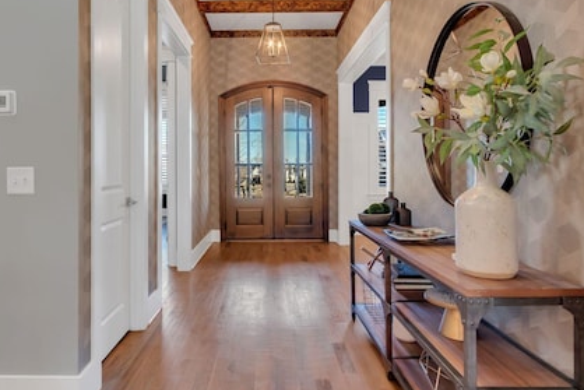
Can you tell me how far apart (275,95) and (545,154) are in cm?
497

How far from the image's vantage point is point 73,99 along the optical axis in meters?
1.92

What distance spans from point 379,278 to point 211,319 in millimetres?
1310

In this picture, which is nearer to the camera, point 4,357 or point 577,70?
point 577,70

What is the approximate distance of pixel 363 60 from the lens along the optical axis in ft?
16.5

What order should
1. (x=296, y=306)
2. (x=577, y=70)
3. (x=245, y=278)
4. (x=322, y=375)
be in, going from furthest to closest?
(x=245, y=278) → (x=296, y=306) → (x=322, y=375) → (x=577, y=70)

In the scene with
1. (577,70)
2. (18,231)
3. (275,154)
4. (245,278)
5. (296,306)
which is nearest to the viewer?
(577,70)

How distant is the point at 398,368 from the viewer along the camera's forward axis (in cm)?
232

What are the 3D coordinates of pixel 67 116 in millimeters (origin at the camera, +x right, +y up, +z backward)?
(-1050, 366, -1918)

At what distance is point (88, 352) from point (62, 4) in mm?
1692

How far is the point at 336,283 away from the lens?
14.2 ft

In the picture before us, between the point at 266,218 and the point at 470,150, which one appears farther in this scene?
the point at 266,218

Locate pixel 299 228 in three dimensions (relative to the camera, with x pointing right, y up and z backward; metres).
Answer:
(0.10, -0.49, -6.58)

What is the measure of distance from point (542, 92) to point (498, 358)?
3.34 ft

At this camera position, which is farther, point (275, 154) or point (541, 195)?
point (275, 154)

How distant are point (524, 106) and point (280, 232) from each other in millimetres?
5216

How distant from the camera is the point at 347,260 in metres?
5.32

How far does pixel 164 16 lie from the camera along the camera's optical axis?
345 centimetres

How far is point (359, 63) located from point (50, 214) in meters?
4.15

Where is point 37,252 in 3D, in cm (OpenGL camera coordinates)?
(-120, -27, -197)

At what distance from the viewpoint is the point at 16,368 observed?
6.56 ft

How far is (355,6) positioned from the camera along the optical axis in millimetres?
5022

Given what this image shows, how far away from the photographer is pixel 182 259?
4787mm
